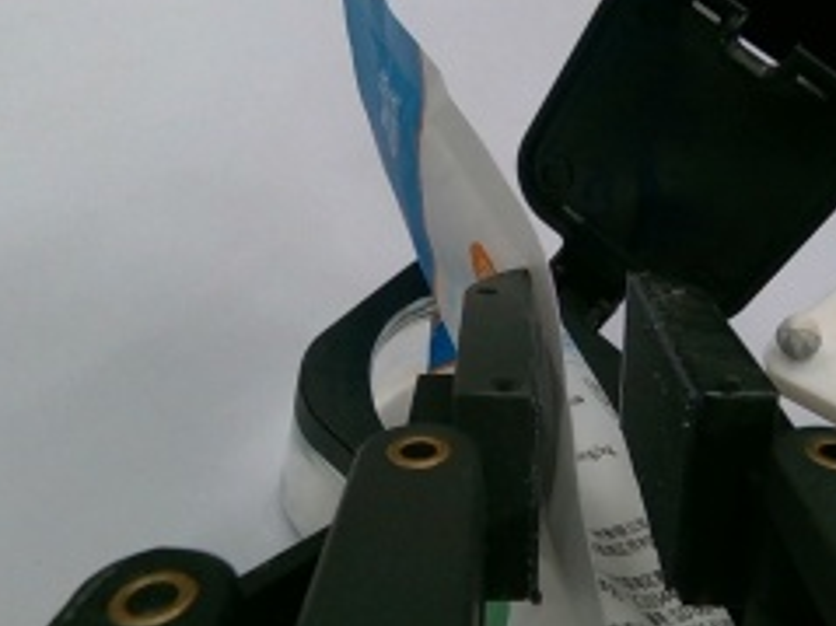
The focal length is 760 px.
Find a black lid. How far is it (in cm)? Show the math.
Position in the image: (697, 148)
Opposite edges: (559, 78), (797, 250)
Size in pixels = √((797 − 559)² + (250 − 78)²) = 294 px
Actual size ≈ 7.3 cm
Depth = focal length × actual size / size in pixels = 760 × 7.3 / 294 = 18.9 cm
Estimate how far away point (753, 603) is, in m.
0.079
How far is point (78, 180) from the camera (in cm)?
27.9
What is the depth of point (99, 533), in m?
0.216
